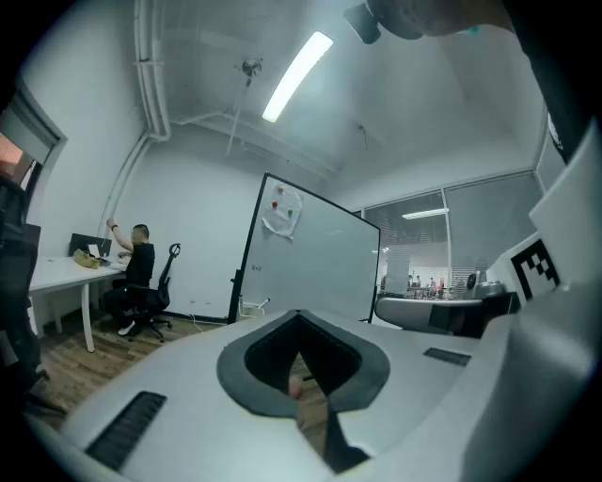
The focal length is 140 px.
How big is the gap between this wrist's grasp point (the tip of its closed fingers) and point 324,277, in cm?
78.4

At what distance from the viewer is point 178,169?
5.506ft

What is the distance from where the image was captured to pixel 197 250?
1826 millimetres

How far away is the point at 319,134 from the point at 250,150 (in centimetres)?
129.1

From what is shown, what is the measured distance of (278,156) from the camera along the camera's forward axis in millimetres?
2569

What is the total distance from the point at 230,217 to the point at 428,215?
9.120 ft

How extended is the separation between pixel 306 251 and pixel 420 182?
6.441ft

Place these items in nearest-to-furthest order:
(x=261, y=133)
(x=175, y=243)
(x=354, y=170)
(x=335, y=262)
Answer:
(x=335, y=262) < (x=175, y=243) < (x=261, y=133) < (x=354, y=170)

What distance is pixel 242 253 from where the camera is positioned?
2177 mm

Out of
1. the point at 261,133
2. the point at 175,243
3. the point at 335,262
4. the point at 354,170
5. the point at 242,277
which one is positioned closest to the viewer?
the point at 242,277

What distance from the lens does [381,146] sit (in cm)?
209.2

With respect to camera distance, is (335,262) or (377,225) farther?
(377,225)

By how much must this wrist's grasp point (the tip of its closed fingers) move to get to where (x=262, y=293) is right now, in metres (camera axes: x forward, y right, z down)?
(0.559, -0.185, 0.206)

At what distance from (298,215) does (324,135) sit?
88.49 inches

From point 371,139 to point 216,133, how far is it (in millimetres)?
2772

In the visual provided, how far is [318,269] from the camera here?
84.1 cm

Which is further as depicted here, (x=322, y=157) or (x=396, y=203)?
(x=322, y=157)

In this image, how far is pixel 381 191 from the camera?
202.0cm

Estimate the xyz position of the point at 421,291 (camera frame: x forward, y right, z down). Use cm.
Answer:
(127.0, 140.7, 57.6)

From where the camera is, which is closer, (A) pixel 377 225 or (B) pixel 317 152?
(A) pixel 377 225

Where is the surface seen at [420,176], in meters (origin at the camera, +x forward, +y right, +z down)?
(1.502, 1.689, -0.892)

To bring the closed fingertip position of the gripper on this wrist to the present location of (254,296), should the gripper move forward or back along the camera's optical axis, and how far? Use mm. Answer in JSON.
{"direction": "forward", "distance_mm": 538}

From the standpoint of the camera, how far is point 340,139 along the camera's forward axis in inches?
86.22

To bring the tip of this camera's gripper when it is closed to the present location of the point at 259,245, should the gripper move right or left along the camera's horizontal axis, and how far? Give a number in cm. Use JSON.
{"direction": "left", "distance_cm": 20.1}

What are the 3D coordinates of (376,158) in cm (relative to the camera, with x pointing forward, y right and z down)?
(215.6, 140.5, -148.4)

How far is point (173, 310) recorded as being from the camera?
5.081 feet

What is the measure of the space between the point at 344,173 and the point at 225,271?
2.945 meters
